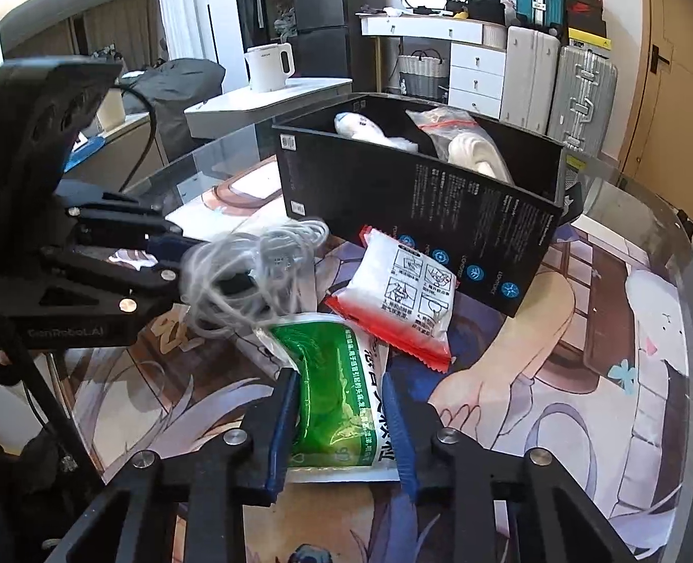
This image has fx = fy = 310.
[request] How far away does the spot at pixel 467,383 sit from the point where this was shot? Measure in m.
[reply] Close to 0.134 meters.
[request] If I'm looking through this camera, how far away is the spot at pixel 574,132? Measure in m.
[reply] It's 1.233 meters away.
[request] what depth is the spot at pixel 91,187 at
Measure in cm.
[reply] Looks like 14.1 centimeters.
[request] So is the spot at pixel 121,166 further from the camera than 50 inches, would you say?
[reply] nope
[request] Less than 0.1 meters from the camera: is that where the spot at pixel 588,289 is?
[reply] nope
